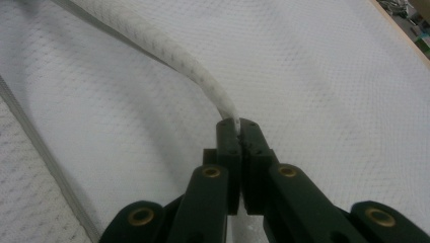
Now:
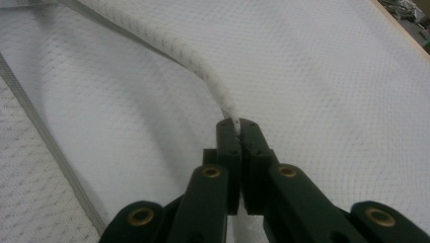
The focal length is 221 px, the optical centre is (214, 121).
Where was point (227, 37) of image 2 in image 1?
[221, 30]
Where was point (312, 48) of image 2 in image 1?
[307, 41]
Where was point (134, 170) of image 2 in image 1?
[124, 166]
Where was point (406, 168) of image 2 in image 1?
[397, 162]
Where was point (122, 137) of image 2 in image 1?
[111, 132]
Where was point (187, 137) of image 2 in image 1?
[179, 132]
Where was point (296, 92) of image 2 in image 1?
[291, 86]
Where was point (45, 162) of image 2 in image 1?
[29, 159]
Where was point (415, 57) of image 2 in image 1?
[407, 52]
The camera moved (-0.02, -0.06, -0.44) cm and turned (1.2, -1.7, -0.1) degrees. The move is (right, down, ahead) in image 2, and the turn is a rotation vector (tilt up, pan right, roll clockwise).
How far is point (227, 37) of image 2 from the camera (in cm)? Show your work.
In image 1: (221, 30)
Lens distortion: small
Corrected for the turn = (221, 30) rotated by (-1.2, 1.7, 0.1) degrees = (228, 35)
Parallax in y = 35 - 37 = -2 px, too small to triangulate
Depth by eye ≈ 22.0 cm
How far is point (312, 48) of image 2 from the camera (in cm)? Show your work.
In image 1: (307, 41)
Lens distortion: small
Corrected for the turn = (307, 41) rotated by (-1.2, 1.7, 0.1) degrees = (314, 45)
Parallax in y = 45 - 48 = -3 px, too small to triangulate
Depth by eye ≈ 24.9 cm
